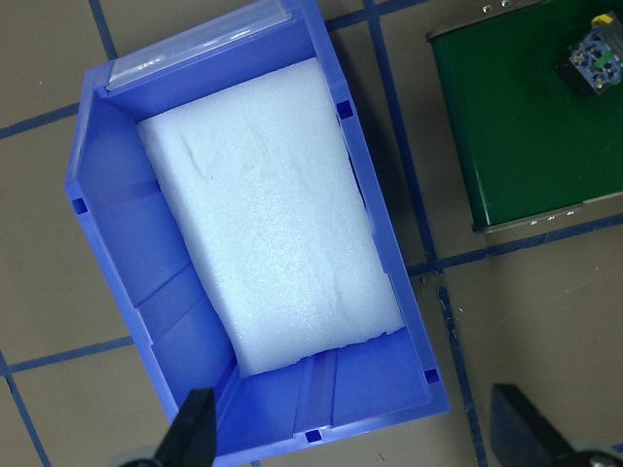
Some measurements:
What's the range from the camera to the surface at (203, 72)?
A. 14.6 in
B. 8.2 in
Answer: A. 14.6 in
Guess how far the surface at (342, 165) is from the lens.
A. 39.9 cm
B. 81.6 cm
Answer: A. 39.9 cm
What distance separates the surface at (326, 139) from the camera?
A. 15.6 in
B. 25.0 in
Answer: A. 15.6 in
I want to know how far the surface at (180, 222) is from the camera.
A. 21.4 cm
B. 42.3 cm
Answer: B. 42.3 cm
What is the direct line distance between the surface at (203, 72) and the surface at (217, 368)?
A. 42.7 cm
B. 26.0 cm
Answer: B. 26.0 cm
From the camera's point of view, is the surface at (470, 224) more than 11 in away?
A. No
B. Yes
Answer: B. Yes
